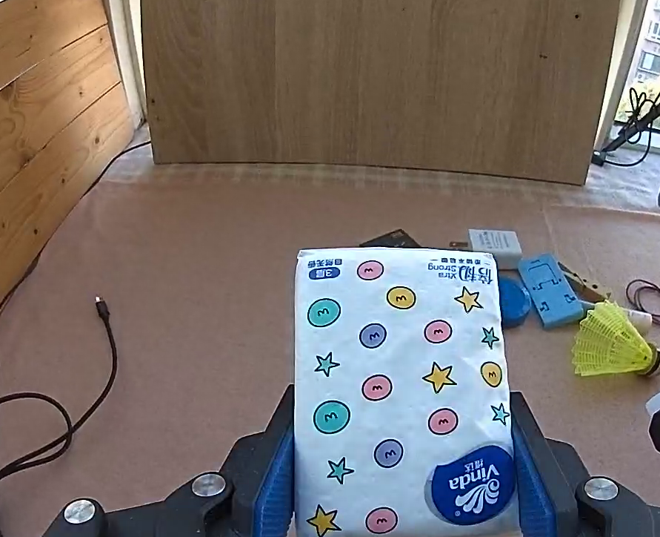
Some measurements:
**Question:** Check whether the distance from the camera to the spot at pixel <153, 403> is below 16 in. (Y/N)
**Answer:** Y

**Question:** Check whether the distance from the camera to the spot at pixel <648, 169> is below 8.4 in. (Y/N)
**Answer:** N

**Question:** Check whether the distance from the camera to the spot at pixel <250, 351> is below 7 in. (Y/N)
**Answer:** N

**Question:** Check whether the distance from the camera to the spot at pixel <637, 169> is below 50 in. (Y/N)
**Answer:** Y

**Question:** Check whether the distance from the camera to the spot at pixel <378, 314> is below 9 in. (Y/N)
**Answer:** Y

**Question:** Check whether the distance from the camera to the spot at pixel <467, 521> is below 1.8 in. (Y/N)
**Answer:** N

